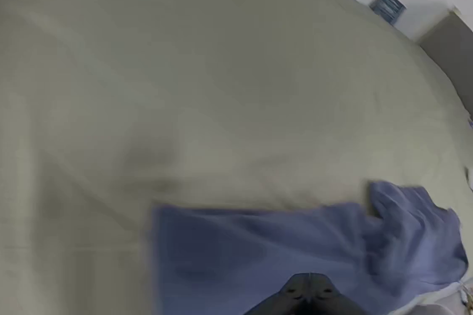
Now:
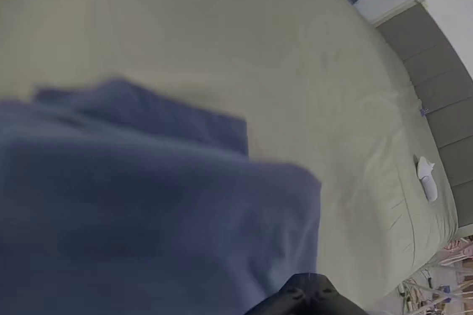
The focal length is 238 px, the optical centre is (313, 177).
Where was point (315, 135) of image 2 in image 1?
[379, 169]
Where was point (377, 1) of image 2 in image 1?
[414, 18]
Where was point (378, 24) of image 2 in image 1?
[418, 40]
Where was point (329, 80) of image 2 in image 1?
[384, 118]
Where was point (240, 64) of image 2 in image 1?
[320, 124]
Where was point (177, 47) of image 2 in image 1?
[278, 120]
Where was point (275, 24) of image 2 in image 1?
[336, 80]
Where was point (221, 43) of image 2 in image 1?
[304, 109]
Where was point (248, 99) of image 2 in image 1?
[331, 150]
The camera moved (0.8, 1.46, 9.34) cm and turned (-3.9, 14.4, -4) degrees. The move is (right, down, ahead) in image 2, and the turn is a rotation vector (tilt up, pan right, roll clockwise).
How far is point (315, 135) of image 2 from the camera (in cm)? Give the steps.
Same point in image 1: (379, 169)
Lens distortion: small
Without the rotation = (379, 169) rotated by (3.9, -14.4, 4) degrees = (319, 156)
Disparity in y = 156 - 135 = 21 px
Pixels from centre = 156 - 177 = -21 px
Depth = (focal length * move down - pixels from centre * move ahead) / disparity = (238 * 1.46 - (-21) * 9.34) / 21 = (347.48 - (-196.14)) / 21 = 543.62 / 21 = 25.9 cm
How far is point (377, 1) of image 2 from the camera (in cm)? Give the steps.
Same point in image 1: (414, 18)
Lens distortion: too large to triangulate
Estimated depth ~ 103.6 cm
